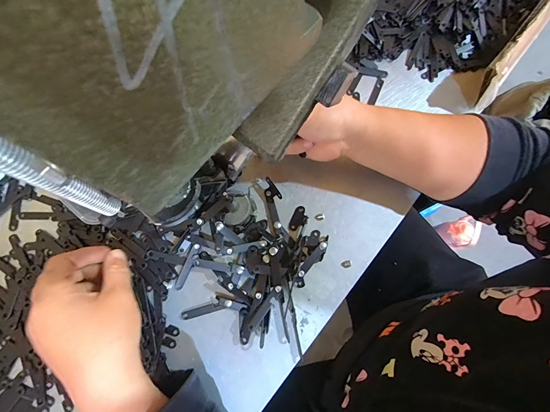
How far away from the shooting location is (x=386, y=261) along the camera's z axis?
1.641 ft

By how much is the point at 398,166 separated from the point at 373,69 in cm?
15.9

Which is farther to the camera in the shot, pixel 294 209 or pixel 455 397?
pixel 294 209

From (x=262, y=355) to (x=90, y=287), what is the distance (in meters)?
0.175

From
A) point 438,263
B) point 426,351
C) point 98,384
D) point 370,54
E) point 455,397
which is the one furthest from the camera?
point 438,263

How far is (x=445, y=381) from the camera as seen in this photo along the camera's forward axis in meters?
0.258

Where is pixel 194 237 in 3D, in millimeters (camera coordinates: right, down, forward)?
(-85, 33, 315)

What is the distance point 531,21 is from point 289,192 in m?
0.340

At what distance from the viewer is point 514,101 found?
1.043 m

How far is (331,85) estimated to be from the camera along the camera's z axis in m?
0.153

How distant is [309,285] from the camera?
31.7 cm

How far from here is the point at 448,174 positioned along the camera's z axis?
28.8 centimetres

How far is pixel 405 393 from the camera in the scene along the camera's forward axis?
0.277m

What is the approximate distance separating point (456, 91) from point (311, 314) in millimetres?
333

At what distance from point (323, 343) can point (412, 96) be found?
50.4cm

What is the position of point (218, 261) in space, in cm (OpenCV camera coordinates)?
(-6.0, 5.9, 31.9)

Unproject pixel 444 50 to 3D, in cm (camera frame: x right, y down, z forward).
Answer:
(21.6, -19.8, 38.1)

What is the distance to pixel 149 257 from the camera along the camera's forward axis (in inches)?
12.36

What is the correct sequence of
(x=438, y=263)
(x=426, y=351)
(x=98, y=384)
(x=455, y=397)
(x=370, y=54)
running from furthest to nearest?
(x=438, y=263), (x=370, y=54), (x=426, y=351), (x=455, y=397), (x=98, y=384)

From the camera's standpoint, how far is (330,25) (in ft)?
0.435

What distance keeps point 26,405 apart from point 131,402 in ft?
0.540

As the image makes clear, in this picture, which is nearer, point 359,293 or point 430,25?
point 430,25

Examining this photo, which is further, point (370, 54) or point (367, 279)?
point (367, 279)
